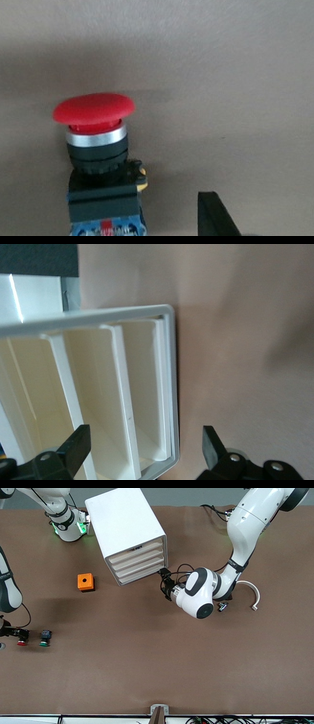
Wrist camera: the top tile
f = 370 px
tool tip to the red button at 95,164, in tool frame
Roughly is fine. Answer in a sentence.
Relative to the jaws and in their own frame, the red button at 95,164 is 2 millimeters right, 12 millimeters up and 10 millimeters forward.
